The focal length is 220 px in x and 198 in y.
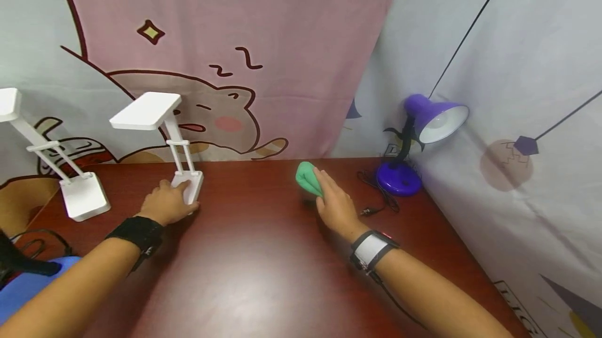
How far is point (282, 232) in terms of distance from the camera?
515 millimetres

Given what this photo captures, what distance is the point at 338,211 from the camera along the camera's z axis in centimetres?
42.6

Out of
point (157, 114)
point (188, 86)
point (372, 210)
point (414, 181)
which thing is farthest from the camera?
point (414, 181)

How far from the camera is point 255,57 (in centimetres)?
43.4

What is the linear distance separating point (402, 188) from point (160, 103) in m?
0.646

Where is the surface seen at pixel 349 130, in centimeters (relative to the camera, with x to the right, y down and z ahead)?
(14.2, -13.0, 65.2)

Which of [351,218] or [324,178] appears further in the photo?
[324,178]

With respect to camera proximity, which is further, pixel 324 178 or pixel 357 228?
pixel 324 178

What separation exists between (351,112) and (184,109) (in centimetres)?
42.4

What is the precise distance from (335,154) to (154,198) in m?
0.520

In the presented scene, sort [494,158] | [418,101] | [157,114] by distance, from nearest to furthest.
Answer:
[157,114]
[494,158]
[418,101]

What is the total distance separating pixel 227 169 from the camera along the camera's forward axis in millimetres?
731

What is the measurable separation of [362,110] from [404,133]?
14.5 cm

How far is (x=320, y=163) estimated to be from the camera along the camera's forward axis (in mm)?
769

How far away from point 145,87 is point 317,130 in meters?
0.415

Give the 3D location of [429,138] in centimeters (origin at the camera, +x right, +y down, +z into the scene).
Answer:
(29.6, -8.1, 50.5)

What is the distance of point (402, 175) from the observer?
0.687 m

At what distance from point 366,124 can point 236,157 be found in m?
0.408

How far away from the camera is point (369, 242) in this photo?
1.256ft

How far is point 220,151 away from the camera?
66.0 centimetres

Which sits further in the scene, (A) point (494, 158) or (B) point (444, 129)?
(B) point (444, 129)

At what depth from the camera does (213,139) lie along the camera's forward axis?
23.90 inches

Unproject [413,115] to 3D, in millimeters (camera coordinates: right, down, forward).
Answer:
(268, -146, 521)
